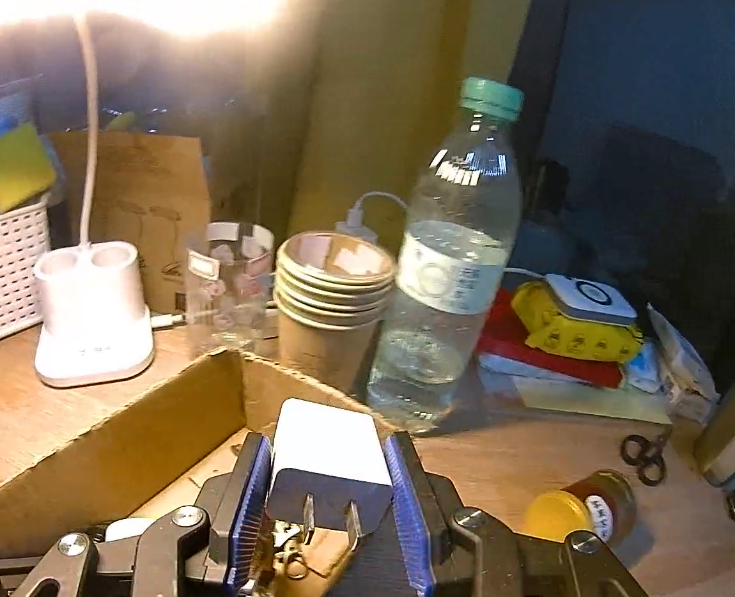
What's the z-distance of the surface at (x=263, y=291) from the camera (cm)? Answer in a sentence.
Along the camera's viewing axis, the surface at (x=263, y=291) is 26 cm out.
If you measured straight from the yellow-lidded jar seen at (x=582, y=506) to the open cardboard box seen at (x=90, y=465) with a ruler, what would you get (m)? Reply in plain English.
Straight-line distance, the yellow-lidded jar seen at (x=582, y=506) to the open cardboard box seen at (x=90, y=465): 0.26 m.
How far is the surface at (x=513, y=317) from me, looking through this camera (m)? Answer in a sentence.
Measured from the camera, the surface at (x=513, y=317) is 0.38 m away.
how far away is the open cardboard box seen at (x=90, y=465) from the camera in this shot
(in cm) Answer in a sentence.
The estimated depth of the open cardboard box seen at (x=90, y=465) from the camera is 14 cm.
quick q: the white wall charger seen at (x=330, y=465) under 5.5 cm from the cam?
no
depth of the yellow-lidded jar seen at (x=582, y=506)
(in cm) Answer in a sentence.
From the viewpoint of this photo, the yellow-lidded jar seen at (x=582, y=506) is 17 cm away.
